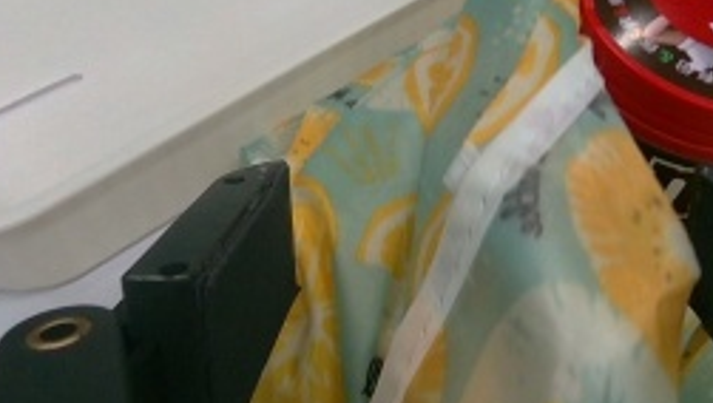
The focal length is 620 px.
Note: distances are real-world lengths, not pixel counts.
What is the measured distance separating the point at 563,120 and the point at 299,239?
0.048 m

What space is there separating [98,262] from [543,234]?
13.5 centimetres

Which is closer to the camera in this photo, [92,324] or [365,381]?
[92,324]

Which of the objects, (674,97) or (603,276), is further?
(674,97)

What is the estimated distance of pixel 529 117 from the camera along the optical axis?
85mm

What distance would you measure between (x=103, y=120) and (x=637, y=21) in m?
0.160

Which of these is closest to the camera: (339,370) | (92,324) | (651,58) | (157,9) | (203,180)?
(92,324)

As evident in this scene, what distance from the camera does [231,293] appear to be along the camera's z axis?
7.6 centimetres

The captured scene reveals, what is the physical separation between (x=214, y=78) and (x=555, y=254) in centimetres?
16.6

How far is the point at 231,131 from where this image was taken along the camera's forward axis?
170 mm

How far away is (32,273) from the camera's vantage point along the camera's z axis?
6.39 inches

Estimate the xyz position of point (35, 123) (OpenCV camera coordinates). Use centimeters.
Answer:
(-9.9, -2.5, 20.1)

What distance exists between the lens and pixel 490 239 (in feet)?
0.255

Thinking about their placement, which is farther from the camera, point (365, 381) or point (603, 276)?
point (365, 381)

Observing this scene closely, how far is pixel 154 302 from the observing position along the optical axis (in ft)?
0.224

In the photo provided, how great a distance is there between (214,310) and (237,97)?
0.101m

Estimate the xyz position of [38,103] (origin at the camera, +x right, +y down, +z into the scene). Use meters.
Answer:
(-0.100, -0.032, 0.206)

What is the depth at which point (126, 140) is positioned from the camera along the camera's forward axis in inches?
7.82

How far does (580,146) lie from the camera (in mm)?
82

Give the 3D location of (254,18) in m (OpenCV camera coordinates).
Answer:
(-0.038, -0.068, 0.232)

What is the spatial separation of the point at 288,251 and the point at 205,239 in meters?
0.023

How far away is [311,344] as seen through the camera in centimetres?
10.0

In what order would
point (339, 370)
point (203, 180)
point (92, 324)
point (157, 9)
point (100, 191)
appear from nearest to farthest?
1. point (92, 324)
2. point (339, 370)
3. point (100, 191)
4. point (203, 180)
5. point (157, 9)
